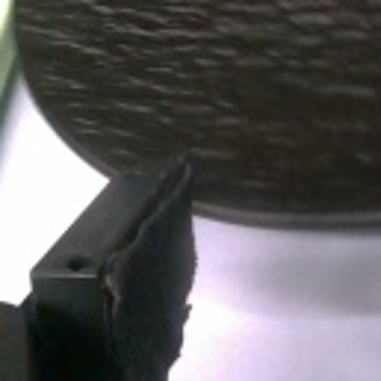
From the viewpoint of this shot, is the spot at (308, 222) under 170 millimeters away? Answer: yes
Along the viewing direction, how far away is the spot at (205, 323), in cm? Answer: The depth is 14.4 centimeters.
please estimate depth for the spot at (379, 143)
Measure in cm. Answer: About 12.6 centimeters.
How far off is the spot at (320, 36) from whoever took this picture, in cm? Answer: It's about 15.3 centimeters away.
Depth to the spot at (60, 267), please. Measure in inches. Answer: About 2.9 inches.
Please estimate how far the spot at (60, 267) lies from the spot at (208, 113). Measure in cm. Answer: Straight line: 8.2 centimeters.
